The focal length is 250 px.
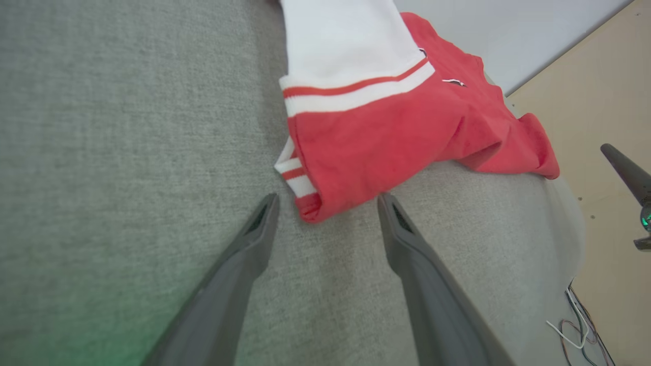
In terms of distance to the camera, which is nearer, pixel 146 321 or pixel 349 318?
pixel 146 321

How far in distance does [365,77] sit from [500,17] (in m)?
0.93

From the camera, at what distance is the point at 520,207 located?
0.795ft

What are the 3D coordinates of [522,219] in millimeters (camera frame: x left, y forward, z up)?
(-190, 232, -42)

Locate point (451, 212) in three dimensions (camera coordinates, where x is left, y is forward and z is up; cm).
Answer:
(-8.6, 16.8, -2.5)

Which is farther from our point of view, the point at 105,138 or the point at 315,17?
the point at 315,17

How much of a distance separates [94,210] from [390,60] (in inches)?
6.10

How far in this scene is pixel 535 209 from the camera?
268 mm

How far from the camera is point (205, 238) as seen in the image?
8.1cm

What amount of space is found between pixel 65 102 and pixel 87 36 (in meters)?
0.03

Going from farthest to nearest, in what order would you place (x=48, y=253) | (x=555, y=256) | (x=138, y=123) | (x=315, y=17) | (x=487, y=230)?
(x=555, y=256) > (x=487, y=230) > (x=315, y=17) > (x=138, y=123) > (x=48, y=253)

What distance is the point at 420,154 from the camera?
0.13m

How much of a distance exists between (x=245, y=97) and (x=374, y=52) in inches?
3.19

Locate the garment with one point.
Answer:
(387,132)

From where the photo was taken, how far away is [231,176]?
9.4 centimetres

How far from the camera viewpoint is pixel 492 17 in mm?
746

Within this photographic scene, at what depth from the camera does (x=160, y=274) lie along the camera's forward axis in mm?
71

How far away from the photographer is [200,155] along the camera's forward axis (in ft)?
0.30
